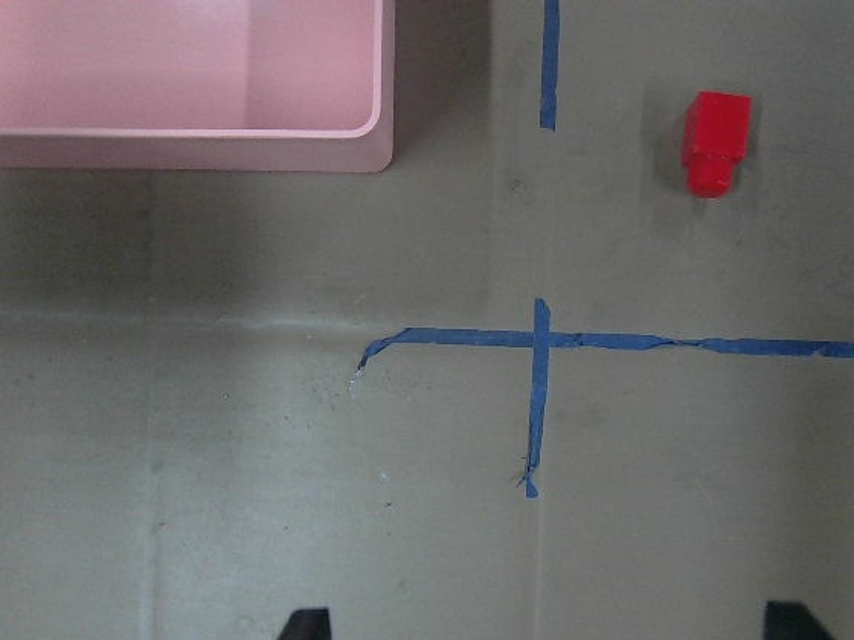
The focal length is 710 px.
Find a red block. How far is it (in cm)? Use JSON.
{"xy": [714, 140], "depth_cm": 42.1}
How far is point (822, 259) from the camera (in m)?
0.453
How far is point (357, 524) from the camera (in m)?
0.459
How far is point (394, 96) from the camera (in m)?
0.450
